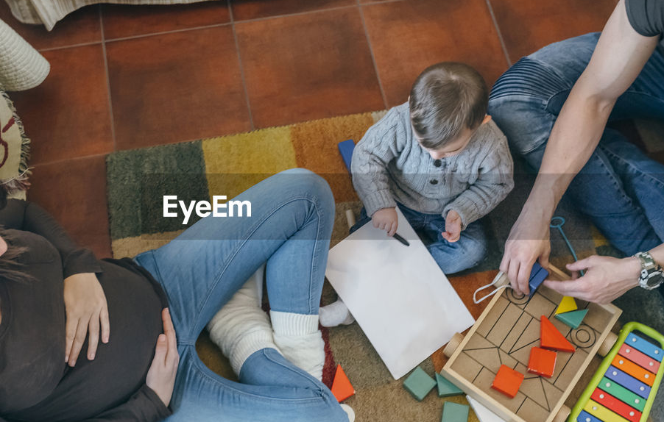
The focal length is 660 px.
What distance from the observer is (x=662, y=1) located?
1275 millimetres

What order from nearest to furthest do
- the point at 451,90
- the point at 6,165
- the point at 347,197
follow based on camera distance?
the point at 451,90
the point at 6,165
the point at 347,197

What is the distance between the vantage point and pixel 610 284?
144 centimetres

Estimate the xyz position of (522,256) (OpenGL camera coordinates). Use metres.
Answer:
(0.41, -0.10, -1.46)

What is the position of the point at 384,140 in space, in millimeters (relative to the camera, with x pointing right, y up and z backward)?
(112, 153, -1435)

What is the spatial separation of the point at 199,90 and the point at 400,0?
64 centimetres

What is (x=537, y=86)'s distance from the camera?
5.23 ft

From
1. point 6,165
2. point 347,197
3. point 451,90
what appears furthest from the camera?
point 347,197

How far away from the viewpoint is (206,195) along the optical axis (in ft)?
5.42

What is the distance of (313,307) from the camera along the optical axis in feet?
4.64

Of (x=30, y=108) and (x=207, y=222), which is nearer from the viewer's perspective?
(x=207, y=222)

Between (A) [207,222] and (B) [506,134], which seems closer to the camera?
(A) [207,222]

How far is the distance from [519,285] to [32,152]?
124 centimetres

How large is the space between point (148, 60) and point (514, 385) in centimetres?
123

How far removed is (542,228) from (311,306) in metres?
0.52

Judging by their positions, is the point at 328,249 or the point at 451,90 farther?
the point at 328,249

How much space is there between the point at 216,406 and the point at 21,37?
3.37 ft

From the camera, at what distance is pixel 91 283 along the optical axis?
116 cm

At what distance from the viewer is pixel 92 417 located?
3.85 ft

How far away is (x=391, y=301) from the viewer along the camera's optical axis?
1558 mm

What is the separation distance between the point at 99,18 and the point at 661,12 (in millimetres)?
1386

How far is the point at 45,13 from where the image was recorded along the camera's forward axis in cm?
173

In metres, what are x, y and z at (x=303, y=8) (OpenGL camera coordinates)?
(-0.08, 0.58, -1.89)
